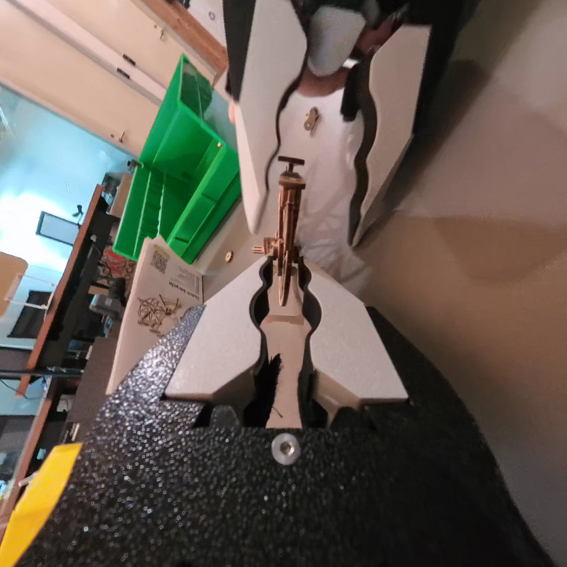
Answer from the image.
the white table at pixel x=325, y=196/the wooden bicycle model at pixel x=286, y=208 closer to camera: wooden bicycle model
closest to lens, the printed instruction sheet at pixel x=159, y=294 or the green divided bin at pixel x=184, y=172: printed instruction sheet
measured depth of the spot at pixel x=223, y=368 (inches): 3
